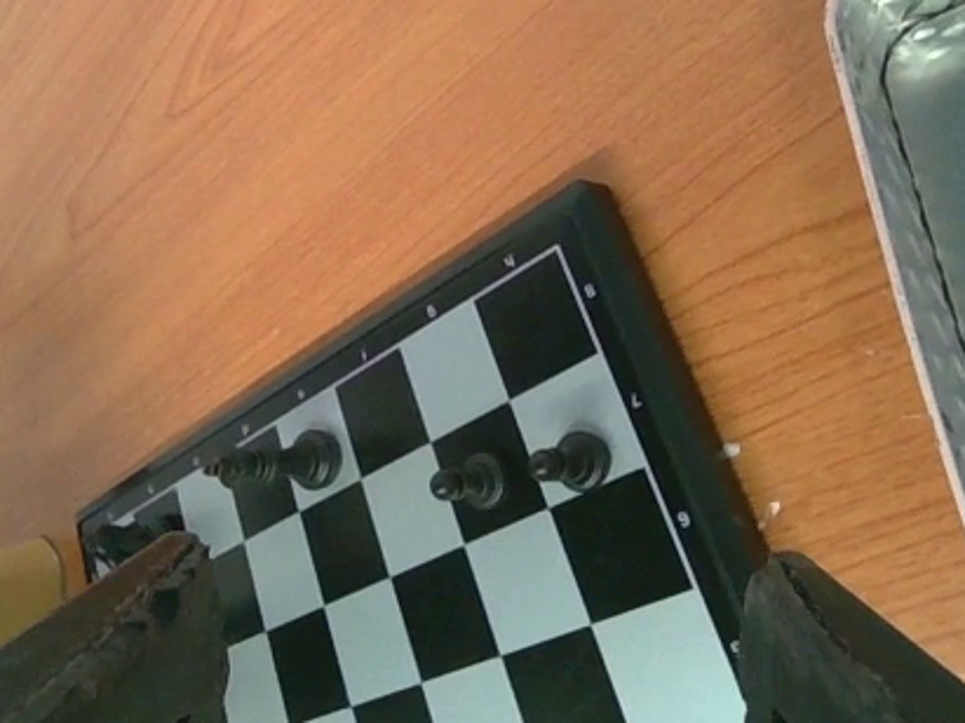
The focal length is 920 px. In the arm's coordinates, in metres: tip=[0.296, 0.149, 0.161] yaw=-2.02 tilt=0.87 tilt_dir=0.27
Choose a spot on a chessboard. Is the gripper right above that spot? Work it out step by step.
Chessboard: at (475, 524)
Where the gripper would land: (892, 475)
Error right in the picture ≈ -0.109 m
Error up in the picture ≈ -0.017 m
Picture right, in the arm's axes = (cos(yaw), sin(yaw)) = (cos(-2.02), sin(-2.02)) = (-0.434, -0.901)
Picture up, in the arm's axes = (-sin(yaw), cos(yaw)) = (0.901, -0.434)
Move = error right × picture right + error up × picture up = -0.109 × (-0.434, -0.901) + (-0.017) × (0.901, -0.434) = (0.032, 0.106) m
Target = tip + move = (0.296, 0.149) + (0.032, 0.106) = (0.328, 0.255) m
Length of the move = √(0.032² + 0.106²) = 0.111 m
Lined up (within 0.02 m)? 0.111 ≥ 0.02, so no
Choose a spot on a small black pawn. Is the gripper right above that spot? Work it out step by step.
Small black pawn: at (581, 458)
Where the gripper would land: (892, 475)
Error right in the picture ≈ -0.071 m
Error up in the picture ≈ 0.002 m
Picture right, in the arm's axes = (cos(yaw), sin(yaw)) = (cos(-2.02), sin(-2.02)) = (-0.434, -0.901)
Picture up, in the arm's axes = (-sin(yaw), cos(yaw)) = (0.901, -0.434)
Move = error right × picture right + error up × picture up = -0.071 × (-0.434, -0.901) + 0.002 × (0.901, -0.434) = (0.033, 0.063) m
Target = tip + move = (0.296, 0.149) + (0.033, 0.063) = (0.329, 0.212) m
Length of the move = √(0.033² + 0.063²) = 0.071 m
Lined up (within 0.02 m)? 0.071 ≥ 0.02, so no
